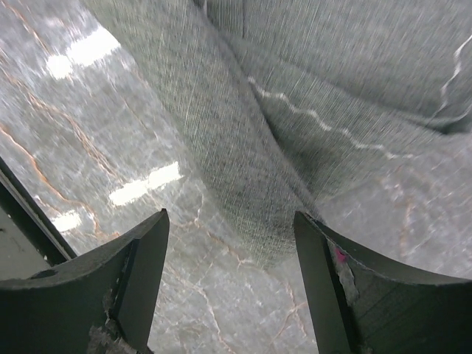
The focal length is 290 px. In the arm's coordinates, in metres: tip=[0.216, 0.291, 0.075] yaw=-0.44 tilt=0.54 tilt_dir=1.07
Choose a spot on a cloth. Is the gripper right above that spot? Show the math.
Cloth: at (292, 97)
Spot straight below the gripper: (229, 195)
Offset right in the image ≈ 0.042 m
Offset up in the image ≈ 0.057 m
Image right, in the arm's axes = (cos(yaw), sin(yaw)) = (cos(-0.44), sin(-0.44)) = (0.905, -0.426)
Image up, in the arm's axes = (-sin(yaw), cos(yaw)) = (0.426, 0.905)
Move = offset right * image right + offset up * image up = 0.042 * (0.905, -0.426) + 0.057 * (0.426, 0.905) = (0.062, 0.034) m
Goal = tip + move = (0.216, 0.291) + (0.062, 0.034) = (0.278, 0.325) m
Distance to move = sqrt(0.062^2 + 0.034^2) = 0.071 m
Lined up (within 0.02 m)? 0.071 >= 0.02, so no
